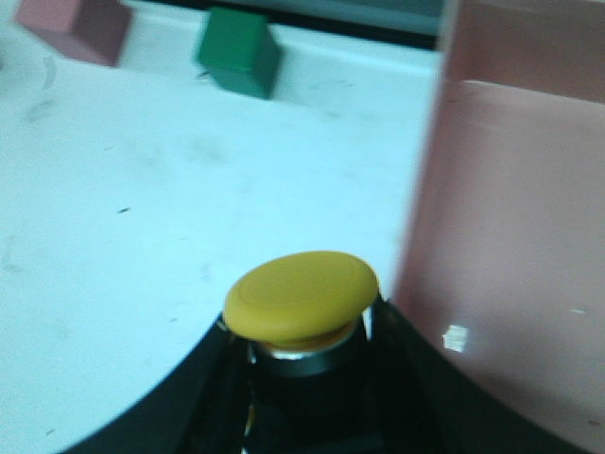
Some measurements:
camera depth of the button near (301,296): 10 centimetres
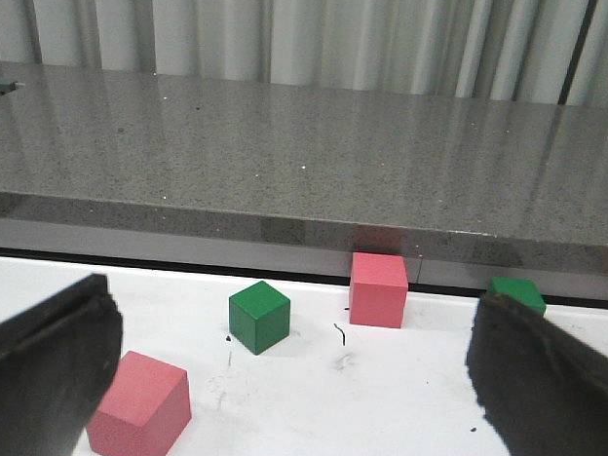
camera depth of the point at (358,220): 57 centimetres
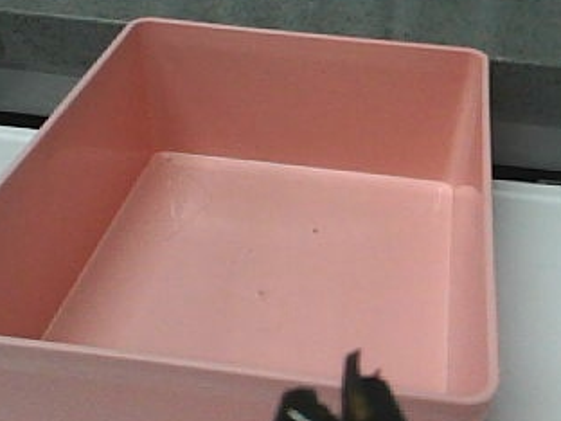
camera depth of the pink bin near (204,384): 34 centimetres
